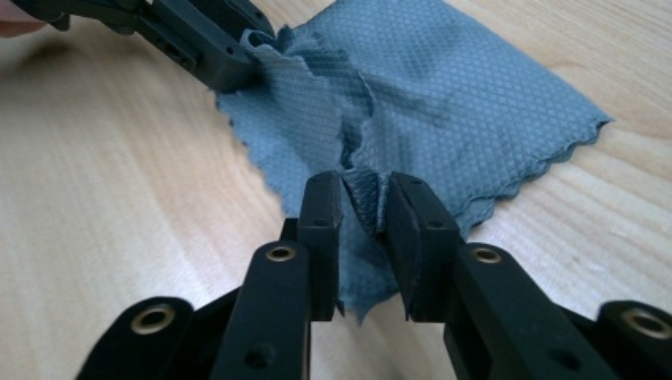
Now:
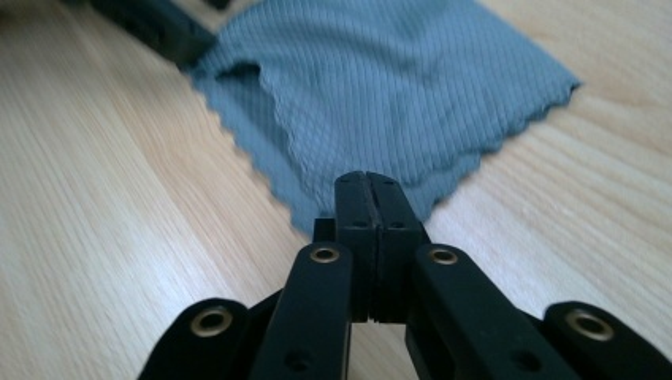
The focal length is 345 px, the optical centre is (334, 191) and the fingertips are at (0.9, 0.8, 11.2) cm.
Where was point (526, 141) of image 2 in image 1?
[548, 184]
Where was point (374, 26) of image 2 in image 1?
[383, 67]
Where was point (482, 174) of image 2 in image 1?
[497, 222]
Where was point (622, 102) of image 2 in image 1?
[660, 137]
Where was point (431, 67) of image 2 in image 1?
[441, 106]
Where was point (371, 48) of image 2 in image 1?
[380, 88]
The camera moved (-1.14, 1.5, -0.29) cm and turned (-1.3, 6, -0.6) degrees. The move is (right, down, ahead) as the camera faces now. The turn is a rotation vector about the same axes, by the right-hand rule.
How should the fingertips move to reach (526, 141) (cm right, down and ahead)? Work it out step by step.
Match in image 1: (548, 184)
Lens distortion: small
Without the rotation = (548, 184) rotated by (1.3, -6, 0.6) degrees = (501, 179)
Parallax in y = 179 − 141 = 38 px
Pixels from centre = 179 − 191 = -12 px
Depth = (focal length × move down − pixels from centre × move ahead) ÷ parallax = (345 × 1.5 − (-12) × (-0.29)) ÷ 38 = (517.5 − 3.48) ÷ 38 = 514.02 ÷ 38 = 13.5 cm
Right of the camera = (x − centre x) × depth ÷ focal length = (526 − 334) × 13.5 ÷ 345 = 7.5 cm
Down from the camera = (y − centre y) × depth ÷ focal length = (141 − 191) × 13.5 ÷ 345 = -2.0 cm
Offset = (right, down, depth) − fingertips = (7.5, -2.0, 13.5) − (0.9, 0.8, 11.2) = (6.6, -2.8, 2.3) cm
Is that point where the fingertips would close? no
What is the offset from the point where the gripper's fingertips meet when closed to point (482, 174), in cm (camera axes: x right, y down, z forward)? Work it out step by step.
Match in image 1: (497, 222)
Lens distortion: small
Without the rotation = (497, 222) rotated by (1.3, -6, 0.6) degrees = (454, 214)
Parallax in y = 214 − 174 = 40 px
Pixels from centre = 214 − 191 = 23 px
Depth = (focal length × move down − pixels from centre × move ahead) ÷ parallax = (345 × 1.5 − 23 × (-0.29)) ÷ 40 = (517.5 − (-6.67)) ÷ 40 = 524.17 ÷ 40 = 13.1 cm
Right of the camera = (x − centre x) × depth ÷ focal length = (482 − 334) × 13.1 ÷ 345 = 5.6 cm
Down from the camera = (y − centre y) × depth ÷ focal length = (174 − 191) × 13.1 ÷ 345 = -0.6 cm
Offset = (right, down, depth) − fingertips = (5.6, -0.6, 13.1) − (0.9, 0.8, 11.2) = (4.7, -1.4, 1.9) cm
Is that point where the fingertips would close? no
